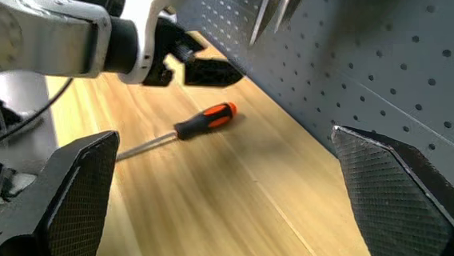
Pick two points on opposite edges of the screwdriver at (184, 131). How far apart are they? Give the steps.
Actual span: about 14.7 cm
Endpoints: (132, 156), (236, 107)
Apparent span = sqrt((236 - 132)^2 + (156 - 107)^2) = 115 px
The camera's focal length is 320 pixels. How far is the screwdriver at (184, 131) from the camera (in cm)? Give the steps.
Distance = focal length * actual span / apparent span = 320 * 14.7 / 115 = 40.9 cm
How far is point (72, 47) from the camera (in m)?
0.23
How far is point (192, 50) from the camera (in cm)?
29.7
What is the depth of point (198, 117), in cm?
40.1
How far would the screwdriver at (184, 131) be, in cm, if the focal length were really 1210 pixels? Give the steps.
Distance = focal length * actual span / apparent span = 1210 * 14.7 / 115 = 154.7 cm
